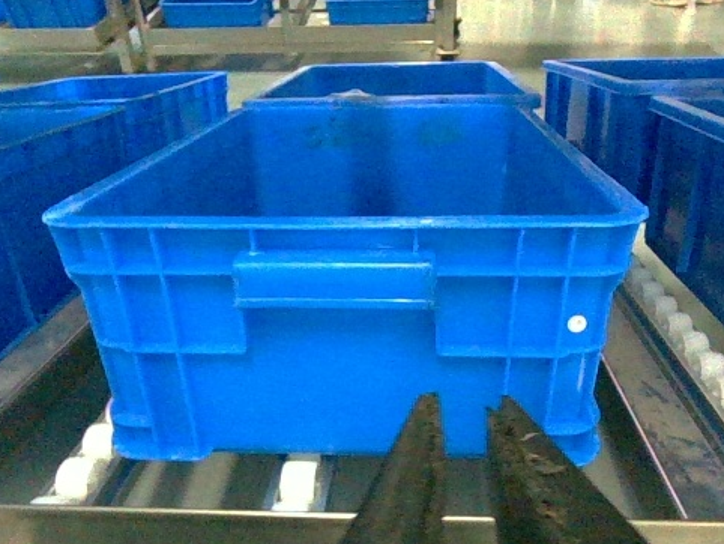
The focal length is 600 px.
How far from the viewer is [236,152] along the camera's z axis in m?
0.66

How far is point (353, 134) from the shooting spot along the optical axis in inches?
28.13

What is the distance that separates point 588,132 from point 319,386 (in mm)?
681

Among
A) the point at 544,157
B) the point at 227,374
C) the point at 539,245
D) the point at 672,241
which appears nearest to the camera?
the point at 539,245

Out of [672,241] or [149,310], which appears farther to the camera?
[672,241]

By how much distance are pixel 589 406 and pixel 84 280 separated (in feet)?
0.98

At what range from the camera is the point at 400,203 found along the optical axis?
2.407 ft

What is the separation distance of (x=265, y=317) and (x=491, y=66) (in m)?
0.82

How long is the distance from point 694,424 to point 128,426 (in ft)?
1.18

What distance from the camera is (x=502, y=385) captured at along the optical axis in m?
0.34

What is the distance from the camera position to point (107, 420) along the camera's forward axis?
0.44 metres

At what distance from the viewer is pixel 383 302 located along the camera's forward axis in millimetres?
303

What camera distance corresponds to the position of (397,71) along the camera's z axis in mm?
1088

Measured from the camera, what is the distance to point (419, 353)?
0.33 metres

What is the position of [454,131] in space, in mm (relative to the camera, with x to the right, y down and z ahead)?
(106, -161, 702)

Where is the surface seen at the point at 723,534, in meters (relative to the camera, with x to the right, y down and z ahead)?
(0.189, 0.137, 0.299)

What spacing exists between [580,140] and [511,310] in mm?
685

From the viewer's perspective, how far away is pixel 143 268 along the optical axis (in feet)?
1.07

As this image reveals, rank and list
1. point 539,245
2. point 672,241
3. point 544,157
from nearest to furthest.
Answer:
point 539,245 → point 544,157 → point 672,241

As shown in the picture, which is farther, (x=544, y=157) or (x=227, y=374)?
(x=544, y=157)

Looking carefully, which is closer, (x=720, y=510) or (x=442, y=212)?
(x=720, y=510)

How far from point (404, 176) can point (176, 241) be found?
0.44 meters

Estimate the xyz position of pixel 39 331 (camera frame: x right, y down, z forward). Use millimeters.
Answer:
(-275, 51, 515)
